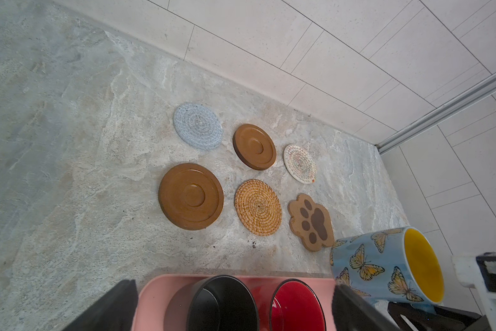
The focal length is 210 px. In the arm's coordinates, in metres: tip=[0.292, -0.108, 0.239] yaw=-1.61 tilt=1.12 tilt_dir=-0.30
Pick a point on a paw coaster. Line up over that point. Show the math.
Paw coaster: at (311, 221)
Spot straight below the gripper: (145, 313)
Error right in the image ≈ 0.310 m
Error up in the image ≈ 0.157 m
Image right, in the arm's axes = (cos(yaw), sin(yaw)) = (cos(-1.61), sin(-1.61)) = (-0.039, -0.999)
Image up, in the arm's axes = (-sin(yaw), cos(yaw)) = (0.999, -0.039)
Move = error right × image right + error up × image up = 0.310 × (-0.039, -0.999) + 0.157 × (0.999, -0.039) = (0.145, -0.316) m
Target = tip + move = (0.292, -0.108) + (0.145, -0.316) = (0.437, -0.424) m
Distance to move = √(0.145² + (-0.316)²) = 0.348 m
Lined up before moving (within 0.02 m)? 0.348 ≥ 0.02, so no
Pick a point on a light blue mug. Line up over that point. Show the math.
Light blue mug: at (379, 262)
Spot straight below the gripper: (145, 313)
Error right in the image ≈ 0.256 m
Error up in the image ≈ 0.047 m
Image right, in the arm's axes = (cos(yaw), sin(yaw)) = (cos(-1.61), sin(-1.61)) = (-0.039, -0.999)
Image up, in the arm's axes = (-sin(yaw), cos(yaw)) = (0.999, -0.039)
Move = error right × image right + error up × image up = 0.256 × (-0.039, -0.999) + 0.047 × (0.999, -0.039) = (0.037, -0.258) m
Target = tip + move = (0.292, -0.108) + (0.037, -0.258) = (0.329, -0.366) m
Distance to move = √(0.037² + (-0.258)²) = 0.261 m
Lined up before moving (within 0.02 m)? 0.261 ≥ 0.02, so no
